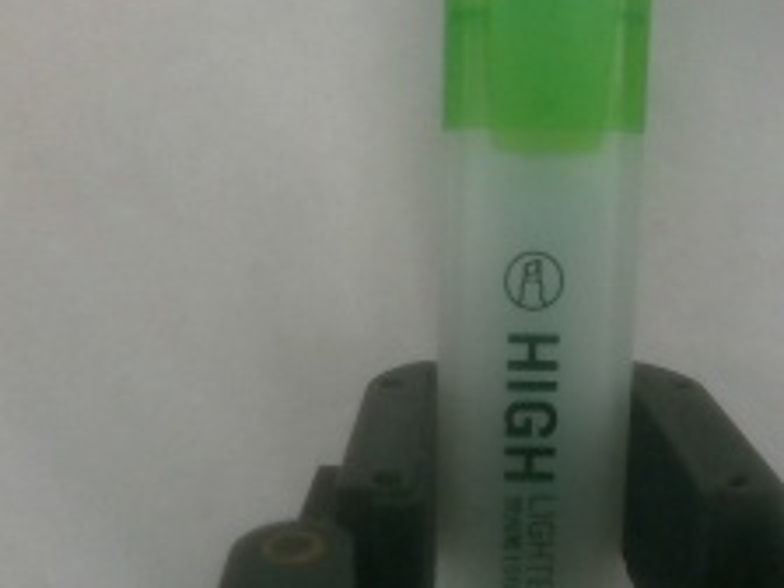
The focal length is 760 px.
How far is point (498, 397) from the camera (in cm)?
8.7
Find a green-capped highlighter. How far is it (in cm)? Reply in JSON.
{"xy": [547, 8], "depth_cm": 7.9}
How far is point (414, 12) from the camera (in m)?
0.124
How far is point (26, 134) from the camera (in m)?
0.129
